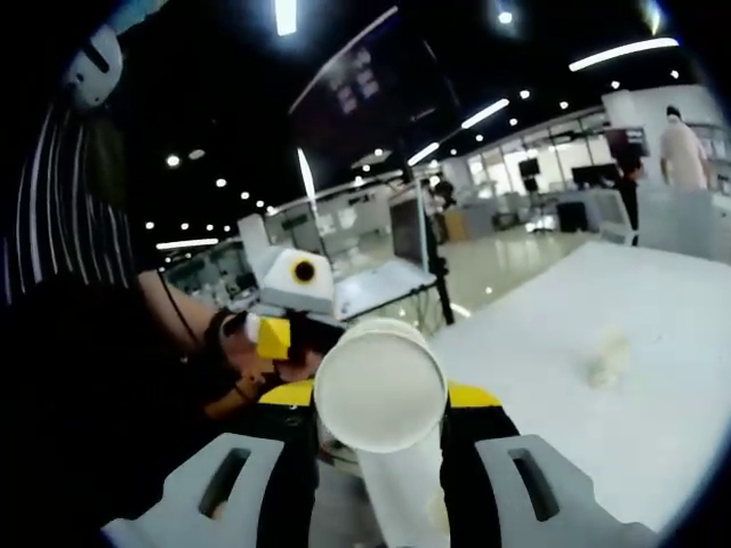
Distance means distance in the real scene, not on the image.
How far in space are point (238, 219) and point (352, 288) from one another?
6275 mm

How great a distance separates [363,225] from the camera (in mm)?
5605

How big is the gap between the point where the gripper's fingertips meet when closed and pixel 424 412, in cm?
4.4

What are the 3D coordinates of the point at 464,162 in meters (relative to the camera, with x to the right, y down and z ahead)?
(2.044, -2.727, 5.021)

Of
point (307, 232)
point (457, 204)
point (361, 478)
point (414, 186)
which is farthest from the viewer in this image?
point (307, 232)

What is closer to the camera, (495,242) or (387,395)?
(387,395)

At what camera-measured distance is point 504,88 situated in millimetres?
2709

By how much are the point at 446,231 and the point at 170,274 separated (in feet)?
22.619

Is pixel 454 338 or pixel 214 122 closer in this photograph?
pixel 454 338

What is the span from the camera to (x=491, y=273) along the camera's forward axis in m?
3.188

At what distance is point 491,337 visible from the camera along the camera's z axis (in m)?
0.529

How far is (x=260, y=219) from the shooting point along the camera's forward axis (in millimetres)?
5989

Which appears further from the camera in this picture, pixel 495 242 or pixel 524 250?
pixel 495 242

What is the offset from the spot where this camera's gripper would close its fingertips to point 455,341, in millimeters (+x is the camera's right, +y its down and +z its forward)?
(182, 105, 444)

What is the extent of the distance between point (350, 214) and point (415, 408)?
18.782 feet

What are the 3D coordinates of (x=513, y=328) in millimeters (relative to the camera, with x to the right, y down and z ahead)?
(336, 125, 526)

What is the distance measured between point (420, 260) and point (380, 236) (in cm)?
492.9

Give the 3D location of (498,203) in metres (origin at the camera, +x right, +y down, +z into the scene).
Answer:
(2.775, -1.706, 4.908)

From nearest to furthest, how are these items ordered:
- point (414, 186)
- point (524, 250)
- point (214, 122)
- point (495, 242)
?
point (414, 186) < point (214, 122) < point (524, 250) < point (495, 242)

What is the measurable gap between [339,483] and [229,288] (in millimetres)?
6216

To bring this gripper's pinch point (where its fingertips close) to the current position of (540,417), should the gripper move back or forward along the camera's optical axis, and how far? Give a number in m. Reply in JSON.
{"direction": "forward", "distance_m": 0.139}

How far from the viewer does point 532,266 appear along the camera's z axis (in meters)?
2.874

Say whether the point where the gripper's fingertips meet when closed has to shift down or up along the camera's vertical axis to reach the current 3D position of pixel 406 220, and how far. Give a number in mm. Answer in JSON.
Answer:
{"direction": "up", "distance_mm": 221}

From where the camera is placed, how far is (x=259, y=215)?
5.924 meters

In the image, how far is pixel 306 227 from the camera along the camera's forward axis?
18.906 ft

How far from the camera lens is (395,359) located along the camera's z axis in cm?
8.8

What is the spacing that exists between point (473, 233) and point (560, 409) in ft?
17.036
